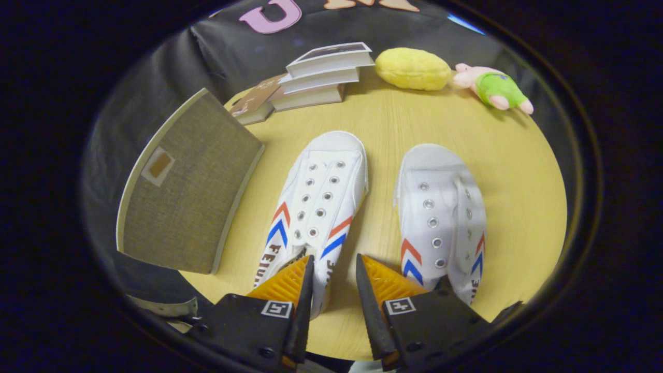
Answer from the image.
Q: What's the z-distance of point column 388, row 103 from the camera? I need it in metres.
A: 0.26
Q: What's the range from the camera to point column 403, row 119? I need it in metres.
A: 0.23
Q: Which of the two, point column 199, row 264 or point column 323, row 240, is further from the camera?
A: point column 199, row 264
Q: What is the direct line distance between point column 323, row 240 and point column 199, row 264? I need it in metres.
A: 0.22
